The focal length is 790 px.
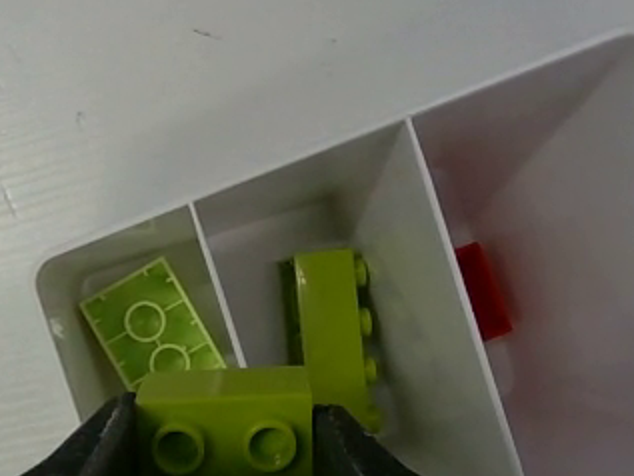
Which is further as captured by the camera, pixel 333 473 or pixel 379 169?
pixel 379 169

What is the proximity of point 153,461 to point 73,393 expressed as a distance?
3.07 inches

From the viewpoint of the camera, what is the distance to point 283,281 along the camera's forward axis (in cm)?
27.3

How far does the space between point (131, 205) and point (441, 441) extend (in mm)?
132

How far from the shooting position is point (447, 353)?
19.7 cm

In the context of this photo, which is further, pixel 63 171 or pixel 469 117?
pixel 63 171

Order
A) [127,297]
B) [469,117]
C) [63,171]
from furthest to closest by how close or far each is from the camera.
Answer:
[63,171] > [127,297] > [469,117]

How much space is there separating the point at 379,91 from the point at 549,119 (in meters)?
0.096

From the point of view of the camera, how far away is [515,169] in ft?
0.785

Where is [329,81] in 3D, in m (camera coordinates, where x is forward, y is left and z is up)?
(0.290, -0.003, 0.055)

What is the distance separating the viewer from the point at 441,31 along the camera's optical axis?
29.7cm

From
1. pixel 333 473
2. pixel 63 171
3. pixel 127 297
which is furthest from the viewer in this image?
pixel 63 171

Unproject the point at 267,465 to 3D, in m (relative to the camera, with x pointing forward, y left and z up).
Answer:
(0.132, 0.009, -0.039)

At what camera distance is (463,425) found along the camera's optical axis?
7.91 inches

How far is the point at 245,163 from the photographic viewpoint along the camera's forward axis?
28.3 cm

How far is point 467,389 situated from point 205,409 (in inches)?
3.07

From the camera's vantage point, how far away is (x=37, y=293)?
20.2cm

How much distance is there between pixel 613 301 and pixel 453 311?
0.051m

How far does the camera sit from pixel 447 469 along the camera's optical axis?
0.225 meters

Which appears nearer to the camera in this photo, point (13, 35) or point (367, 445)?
point (367, 445)

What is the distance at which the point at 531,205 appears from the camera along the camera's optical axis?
23.7 cm

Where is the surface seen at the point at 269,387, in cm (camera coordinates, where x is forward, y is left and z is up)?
(13.9, 0.9, -2.7)

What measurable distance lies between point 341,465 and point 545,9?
239mm
